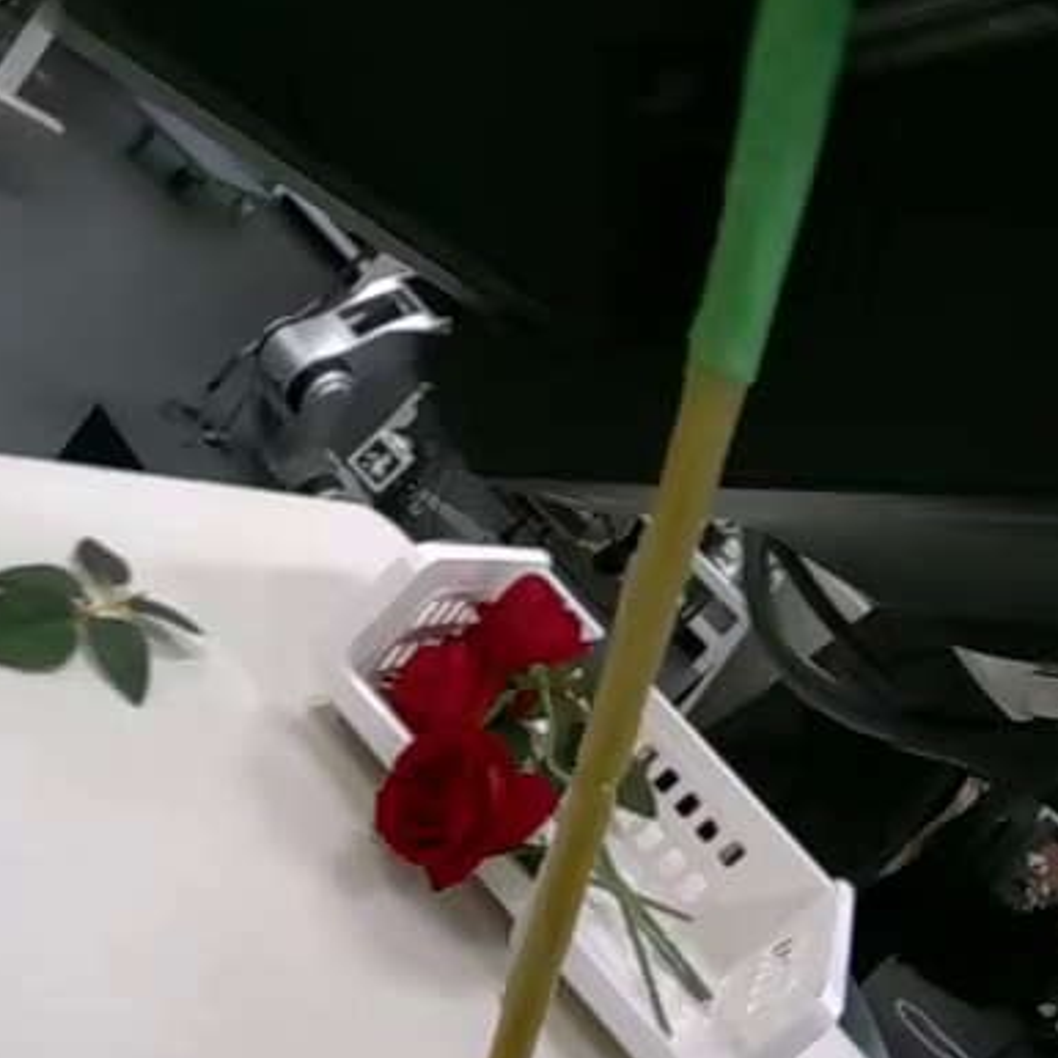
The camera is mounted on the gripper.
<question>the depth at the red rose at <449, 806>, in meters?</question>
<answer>0.574</answer>
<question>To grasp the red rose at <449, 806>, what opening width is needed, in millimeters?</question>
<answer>82</answer>
